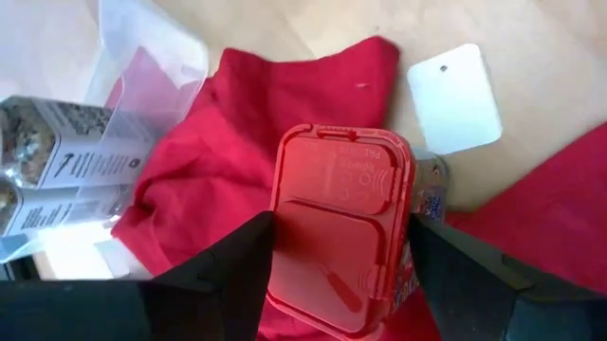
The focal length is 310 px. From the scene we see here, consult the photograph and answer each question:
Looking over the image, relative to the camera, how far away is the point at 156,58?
0.811 ft

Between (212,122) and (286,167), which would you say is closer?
(286,167)

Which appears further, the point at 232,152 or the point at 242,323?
the point at 232,152

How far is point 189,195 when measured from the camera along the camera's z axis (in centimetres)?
20.3

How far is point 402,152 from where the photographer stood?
8.7 cm

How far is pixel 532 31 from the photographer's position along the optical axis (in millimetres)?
144

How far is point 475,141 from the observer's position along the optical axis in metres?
0.154

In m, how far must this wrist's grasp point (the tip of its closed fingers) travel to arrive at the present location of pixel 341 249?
0.018

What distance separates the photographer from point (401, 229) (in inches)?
3.44

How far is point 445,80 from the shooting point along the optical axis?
15.9cm

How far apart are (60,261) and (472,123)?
39.1 cm

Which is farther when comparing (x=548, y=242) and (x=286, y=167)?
(x=548, y=242)

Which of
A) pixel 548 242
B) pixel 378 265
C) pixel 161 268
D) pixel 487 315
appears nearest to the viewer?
pixel 487 315

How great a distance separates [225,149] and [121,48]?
16.6 cm

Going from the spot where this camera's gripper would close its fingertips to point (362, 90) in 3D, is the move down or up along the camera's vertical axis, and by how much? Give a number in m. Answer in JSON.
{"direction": "up", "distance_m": 0.064}

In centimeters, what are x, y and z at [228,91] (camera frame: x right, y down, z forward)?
(-4.8, -5.0, 18.8)

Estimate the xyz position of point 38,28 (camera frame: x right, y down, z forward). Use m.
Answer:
(-0.286, -0.155, 0.325)

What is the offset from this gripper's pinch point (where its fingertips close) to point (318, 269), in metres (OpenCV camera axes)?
(-0.006, 0.011, -0.014)

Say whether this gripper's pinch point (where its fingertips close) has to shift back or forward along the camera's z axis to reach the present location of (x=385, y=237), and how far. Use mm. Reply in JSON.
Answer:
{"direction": "back", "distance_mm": 21}

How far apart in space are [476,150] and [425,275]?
0.091 m

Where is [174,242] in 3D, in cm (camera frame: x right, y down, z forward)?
(-8.2, 4.2, 18.9)

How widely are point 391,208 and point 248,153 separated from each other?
0.380 feet

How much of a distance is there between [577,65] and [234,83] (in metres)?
0.174

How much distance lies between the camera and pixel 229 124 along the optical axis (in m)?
0.184

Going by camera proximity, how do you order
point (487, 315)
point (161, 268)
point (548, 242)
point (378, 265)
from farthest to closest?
1. point (161, 268)
2. point (548, 242)
3. point (378, 265)
4. point (487, 315)

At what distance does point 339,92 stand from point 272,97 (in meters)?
0.044

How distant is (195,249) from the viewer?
7.45 inches
